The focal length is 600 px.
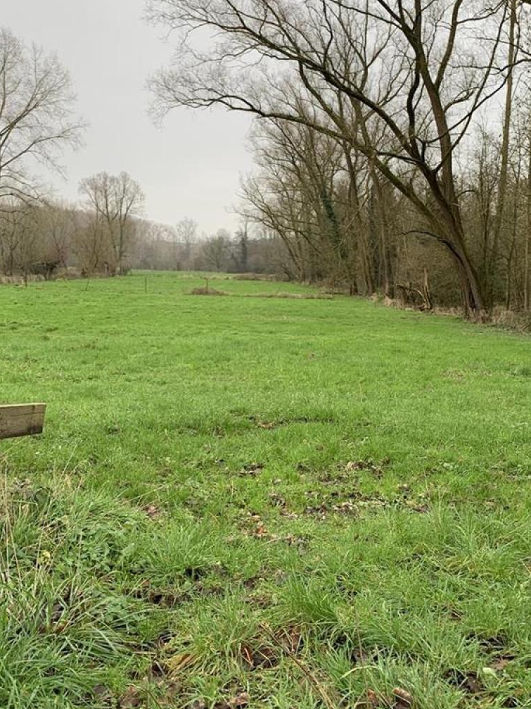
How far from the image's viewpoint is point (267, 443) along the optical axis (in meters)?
6.42

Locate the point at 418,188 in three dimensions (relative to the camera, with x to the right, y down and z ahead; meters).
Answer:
(7.95, -8.51, 31.38)

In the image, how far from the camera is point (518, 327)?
19.2 metres

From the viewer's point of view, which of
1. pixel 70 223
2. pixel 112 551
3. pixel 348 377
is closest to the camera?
pixel 112 551

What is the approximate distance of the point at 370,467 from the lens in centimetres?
575

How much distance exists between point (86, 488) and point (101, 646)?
7.45ft

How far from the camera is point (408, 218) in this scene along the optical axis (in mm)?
37865

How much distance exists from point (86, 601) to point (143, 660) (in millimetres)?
506

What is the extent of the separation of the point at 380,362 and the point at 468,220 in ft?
63.4

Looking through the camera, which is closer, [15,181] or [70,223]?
[15,181]

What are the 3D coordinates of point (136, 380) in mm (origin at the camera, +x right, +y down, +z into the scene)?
(-2104, 456, 10048)

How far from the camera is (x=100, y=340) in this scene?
48.5 feet

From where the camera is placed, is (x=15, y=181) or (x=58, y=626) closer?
(x=58, y=626)

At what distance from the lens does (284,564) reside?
3.69m

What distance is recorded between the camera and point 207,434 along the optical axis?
269 inches

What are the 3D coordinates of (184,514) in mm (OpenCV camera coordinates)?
(-617, 1235, 4571)

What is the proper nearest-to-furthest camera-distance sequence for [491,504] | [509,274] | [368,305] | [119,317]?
1. [491,504]
2. [119,317]
3. [509,274]
4. [368,305]

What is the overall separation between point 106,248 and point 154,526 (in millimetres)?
57273

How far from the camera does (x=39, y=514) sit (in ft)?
13.1

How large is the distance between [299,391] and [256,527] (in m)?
4.67

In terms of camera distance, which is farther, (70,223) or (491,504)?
(70,223)

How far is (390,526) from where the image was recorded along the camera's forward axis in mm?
4164

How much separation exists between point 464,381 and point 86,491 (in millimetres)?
7176
